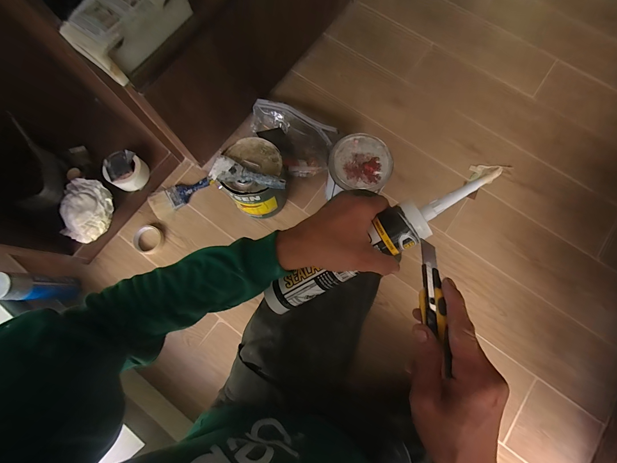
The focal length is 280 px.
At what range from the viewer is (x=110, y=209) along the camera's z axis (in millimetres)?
764

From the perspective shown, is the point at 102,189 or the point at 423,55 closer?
the point at 102,189

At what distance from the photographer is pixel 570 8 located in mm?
1150

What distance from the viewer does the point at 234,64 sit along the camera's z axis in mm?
783

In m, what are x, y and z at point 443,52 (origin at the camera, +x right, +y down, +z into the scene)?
(0.511, -0.676, 1.046)

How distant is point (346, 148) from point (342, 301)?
449 millimetres

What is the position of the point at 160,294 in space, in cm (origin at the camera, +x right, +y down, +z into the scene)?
(-14.8, 6.3, 27.7)

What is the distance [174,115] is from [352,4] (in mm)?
855

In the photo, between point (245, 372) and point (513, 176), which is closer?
point (245, 372)

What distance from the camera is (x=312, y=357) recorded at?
15.43 inches

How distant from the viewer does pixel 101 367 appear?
0.867ft

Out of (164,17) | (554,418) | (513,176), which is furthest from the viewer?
(513,176)

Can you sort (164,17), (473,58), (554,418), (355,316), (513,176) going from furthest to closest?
(473,58) > (513,176) > (554,418) > (164,17) > (355,316)

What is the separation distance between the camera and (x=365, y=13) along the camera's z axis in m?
1.07

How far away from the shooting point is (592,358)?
0.79m

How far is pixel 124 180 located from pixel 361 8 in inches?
42.05

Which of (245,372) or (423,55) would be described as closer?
(245,372)

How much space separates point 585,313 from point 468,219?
0.43m

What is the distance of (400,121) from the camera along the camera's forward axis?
1.01 metres

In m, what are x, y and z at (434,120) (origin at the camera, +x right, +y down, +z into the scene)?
(0.452, -0.396, 0.990)

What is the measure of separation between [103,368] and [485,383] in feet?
1.11

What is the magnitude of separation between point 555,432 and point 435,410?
0.85 m

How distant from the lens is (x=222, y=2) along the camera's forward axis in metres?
0.62
